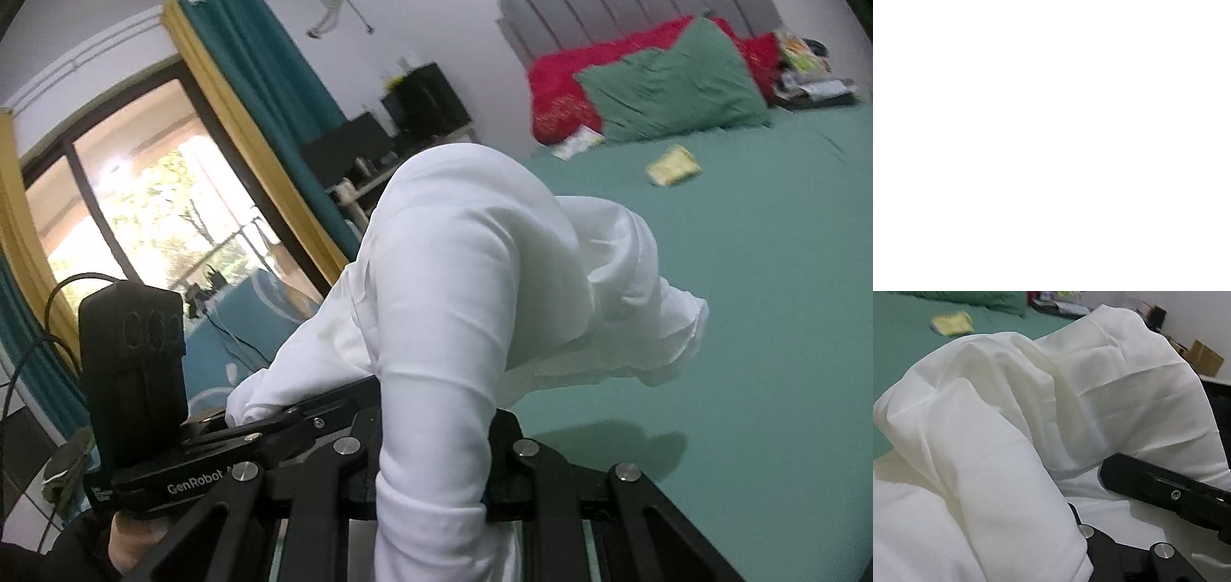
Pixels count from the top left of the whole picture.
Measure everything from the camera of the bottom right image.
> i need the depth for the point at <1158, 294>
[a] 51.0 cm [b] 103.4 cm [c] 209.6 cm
c
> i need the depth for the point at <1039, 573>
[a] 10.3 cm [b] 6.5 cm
b
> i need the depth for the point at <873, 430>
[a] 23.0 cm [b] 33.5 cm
b
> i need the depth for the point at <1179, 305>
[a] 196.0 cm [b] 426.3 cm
a
